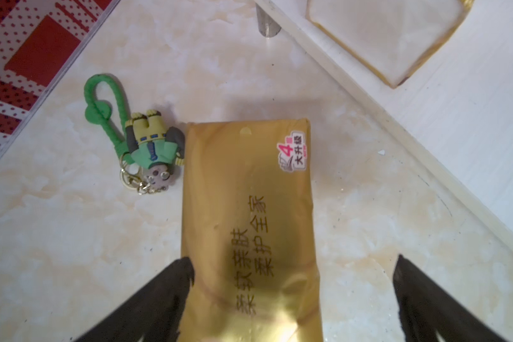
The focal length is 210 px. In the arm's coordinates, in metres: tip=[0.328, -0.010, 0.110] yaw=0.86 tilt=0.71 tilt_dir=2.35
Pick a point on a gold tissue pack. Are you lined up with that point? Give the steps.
Gold tissue pack: at (248, 246)
Going straight down, the gripper lands at: (285, 256)
Error right in the picture ≈ -0.020 m
Error up in the picture ≈ 0.005 m
Picture right, in the arm's axes = (cos(yaw), sin(yaw)) = (cos(0.86), sin(0.86)) = (0.652, 0.758)
Picture up, in the arm's axes = (-sin(yaw), cos(yaw)) = (-0.758, 0.652)
Move = error right · picture right + error up · picture up = -0.020 · (0.652, 0.758) + 0.005 · (-0.758, 0.652) = (-0.017, -0.012) m
Target = tip + move = (0.328, -0.010) + (-0.017, -0.012) = (0.311, -0.022) m
Distance to move = √((-0.017)² + (-0.012)²) = 0.021 m
Lined up (within 0.02 m)? 0.021 ≥ 0.02, so no
